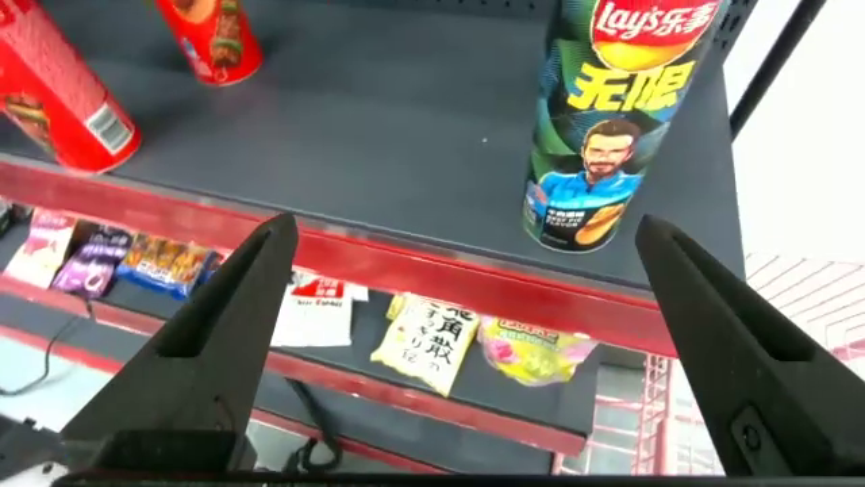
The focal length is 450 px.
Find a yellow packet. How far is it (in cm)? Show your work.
Pixel: (422, 349)
Opposite edges: (391, 324), (463, 356)
Size in the image = sqrt((463 - 391)^2 + (356 - 324)^2) = 79 px
Actual size: about 12.3 cm
Distance from the camera = focal length * actual size / size in the image = 450 * 12.3 / 79 = 70.1 cm
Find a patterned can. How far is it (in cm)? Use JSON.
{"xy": [208, 22], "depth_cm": 38.8}
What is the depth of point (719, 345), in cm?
8.7
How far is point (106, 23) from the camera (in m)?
0.547
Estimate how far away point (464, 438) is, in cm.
99.9
